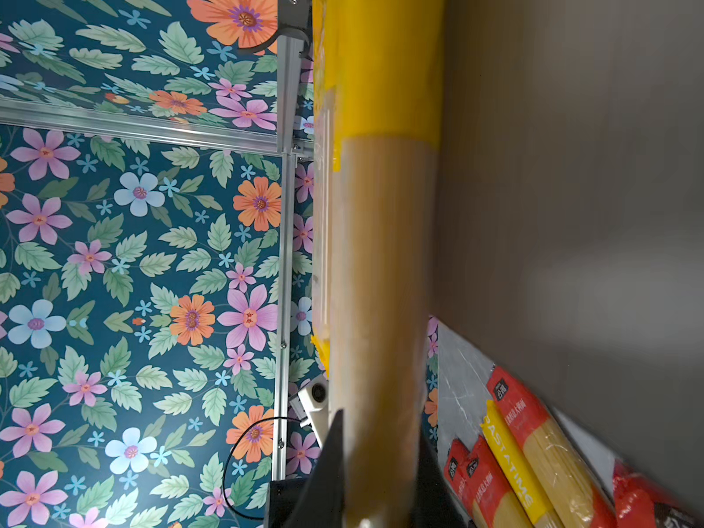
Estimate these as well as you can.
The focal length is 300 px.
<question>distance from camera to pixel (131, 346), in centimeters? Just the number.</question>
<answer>66.3</answer>
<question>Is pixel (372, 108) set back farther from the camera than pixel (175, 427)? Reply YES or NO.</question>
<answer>NO</answer>
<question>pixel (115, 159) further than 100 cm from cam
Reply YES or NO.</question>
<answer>NO</answer>
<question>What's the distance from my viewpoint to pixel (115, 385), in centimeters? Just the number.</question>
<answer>65.4</answer>
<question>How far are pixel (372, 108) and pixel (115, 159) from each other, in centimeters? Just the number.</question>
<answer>81.5</answer>
